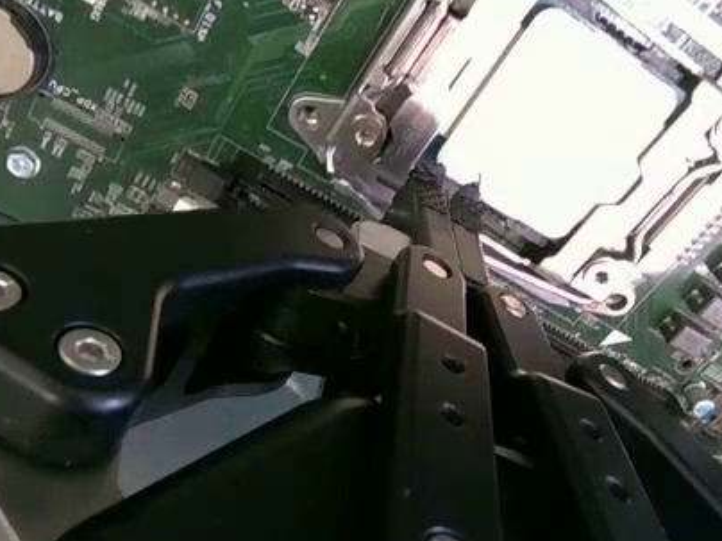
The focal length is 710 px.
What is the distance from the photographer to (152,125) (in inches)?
6.51

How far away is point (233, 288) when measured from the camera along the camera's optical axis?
0.10 metres

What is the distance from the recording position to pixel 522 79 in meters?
0.15

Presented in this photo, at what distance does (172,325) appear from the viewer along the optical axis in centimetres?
9.1

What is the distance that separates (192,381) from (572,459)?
0.172 ft

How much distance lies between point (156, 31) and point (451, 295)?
91 millimetres

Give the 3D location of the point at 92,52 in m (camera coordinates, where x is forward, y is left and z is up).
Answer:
(0.157, 0.059, 0.048)

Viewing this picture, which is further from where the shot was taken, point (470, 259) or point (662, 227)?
point (662, 227)

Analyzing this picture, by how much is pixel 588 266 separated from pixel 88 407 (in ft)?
0.45

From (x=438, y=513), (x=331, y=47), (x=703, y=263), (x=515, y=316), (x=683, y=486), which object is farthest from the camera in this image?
(x=703, y=263)

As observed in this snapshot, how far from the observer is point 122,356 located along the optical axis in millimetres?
74

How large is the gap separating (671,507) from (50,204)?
15.1 centimetres

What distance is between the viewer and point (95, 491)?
71 mm

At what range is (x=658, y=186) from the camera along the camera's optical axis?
6.46 inches

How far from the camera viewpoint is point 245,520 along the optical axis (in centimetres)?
6.7

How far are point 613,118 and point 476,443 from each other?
10.1cm

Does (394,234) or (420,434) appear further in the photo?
(394,234)

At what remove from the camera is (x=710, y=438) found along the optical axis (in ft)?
0.69

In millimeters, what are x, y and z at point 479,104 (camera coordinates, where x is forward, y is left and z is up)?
(153, -26, 36)

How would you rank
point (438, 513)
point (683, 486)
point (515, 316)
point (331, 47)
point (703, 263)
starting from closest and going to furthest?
point (438, 513) → point (683, 486) → point (515, 316) → point (331, 47) → point (703, 263)

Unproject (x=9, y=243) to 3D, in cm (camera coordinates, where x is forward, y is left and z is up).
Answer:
(8.0, 3.9, 0.3)

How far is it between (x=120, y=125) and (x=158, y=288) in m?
0.09

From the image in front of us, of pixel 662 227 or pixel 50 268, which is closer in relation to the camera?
pixel 50 268
